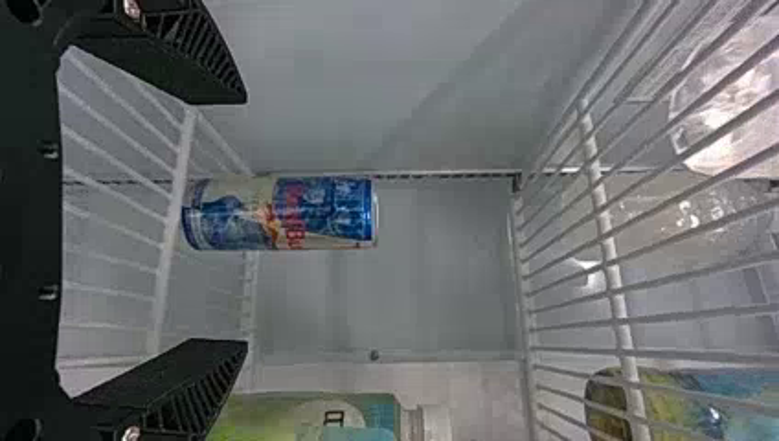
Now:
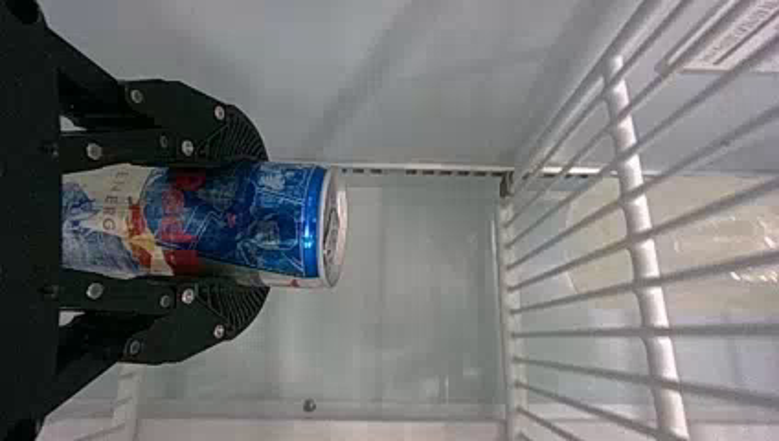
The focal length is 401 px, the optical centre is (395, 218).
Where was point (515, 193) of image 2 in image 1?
[523, 189]
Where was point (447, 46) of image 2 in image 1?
[476, 94]
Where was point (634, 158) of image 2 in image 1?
[596, 162]
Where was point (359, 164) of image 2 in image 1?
[406, 171]
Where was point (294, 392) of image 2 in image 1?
[363, 344]
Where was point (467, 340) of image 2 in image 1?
[492, 302]
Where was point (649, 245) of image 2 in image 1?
[606, 214]
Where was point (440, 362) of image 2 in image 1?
[471, 319]
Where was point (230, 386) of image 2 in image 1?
[315, 341]
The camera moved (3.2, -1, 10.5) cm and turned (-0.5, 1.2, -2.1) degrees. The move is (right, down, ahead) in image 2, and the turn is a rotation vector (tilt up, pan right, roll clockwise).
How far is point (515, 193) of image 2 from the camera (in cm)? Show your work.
Same point in image 1: (523, 189)
Lens distortion: small
Corrected for the turn = (523, 189) rotated by (0.5, -1.2, 2.1) degrees = (515, 190)
Shift in y = 190 - 193 = -3 px, too small to triangulate
Depth by eye: about 30.7 cm
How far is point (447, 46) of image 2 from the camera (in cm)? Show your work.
Same point in image 1: (476, 94)
Lens distortion: small
Corrected for the turn = (476, 94) rotated by (0.5, -1.2, 2.1) degrees = (472, 94)
Shift in y = 94 - 46 = 48 px
Pixels from centre = 94 - 218 = -124 px
Depth = (focal length * move down - pixels from centre * move ahead) / shift = (401 * (-1) - (-124) * 10.5) / 48 = (-401 - (-1302)) / 48 = 901 / 48 = 18.8 cm
